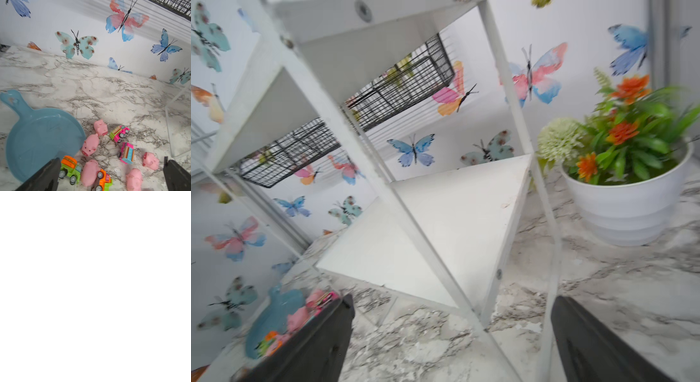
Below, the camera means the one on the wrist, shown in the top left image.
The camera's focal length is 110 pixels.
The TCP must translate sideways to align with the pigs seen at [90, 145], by 2 in to the left.
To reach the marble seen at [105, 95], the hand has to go left.
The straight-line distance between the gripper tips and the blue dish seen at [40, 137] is 9 in.
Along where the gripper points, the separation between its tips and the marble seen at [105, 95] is 12 in.
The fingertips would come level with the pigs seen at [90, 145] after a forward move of 5 in.
